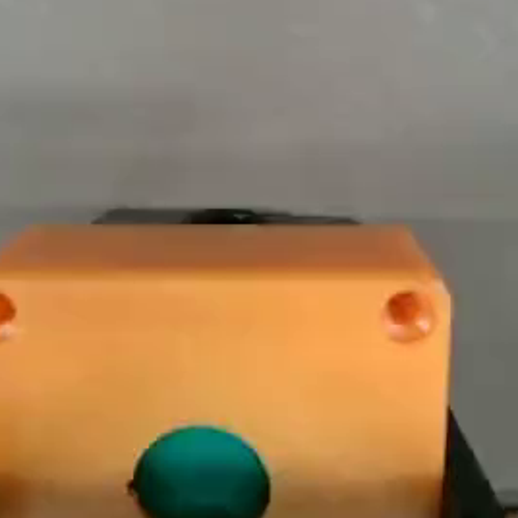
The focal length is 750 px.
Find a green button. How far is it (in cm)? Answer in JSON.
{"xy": [200, 484], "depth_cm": 11.8}
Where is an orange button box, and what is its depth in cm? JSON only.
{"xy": [200, 410], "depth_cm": 11.6}
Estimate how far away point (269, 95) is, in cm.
19.1
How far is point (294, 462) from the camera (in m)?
0.117
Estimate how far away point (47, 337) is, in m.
0.115
